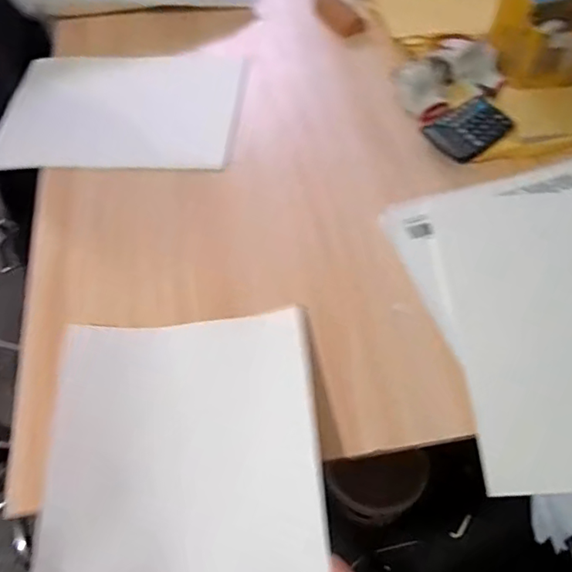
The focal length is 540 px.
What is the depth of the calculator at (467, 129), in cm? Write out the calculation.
Edge pixels: (435, 149), (498, 107)
Real span ≈ 14.4 cm
Apparent span = √((498 − 435)² + (149 − 107)²) = 76 px
Distance = focal length × real span / apparent span = 540 × 14.4 / 76 = 102.3 cm
